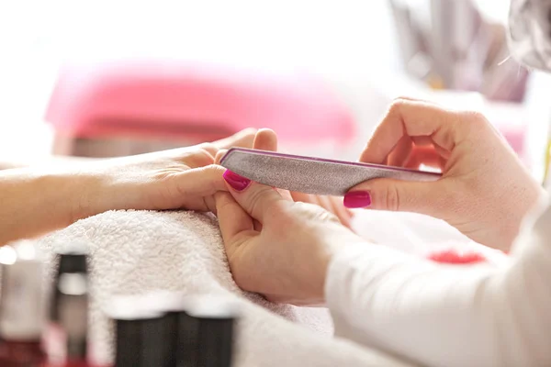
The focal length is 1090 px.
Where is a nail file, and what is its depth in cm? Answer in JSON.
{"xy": [310, 172], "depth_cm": 64.5}
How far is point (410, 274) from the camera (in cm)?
53.0
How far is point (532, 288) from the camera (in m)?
0.497
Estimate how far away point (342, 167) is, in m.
0.658
